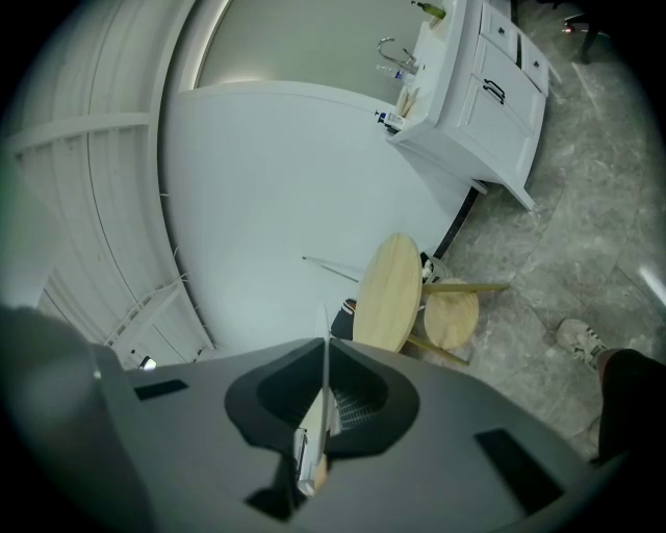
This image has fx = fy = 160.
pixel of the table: (390,293)
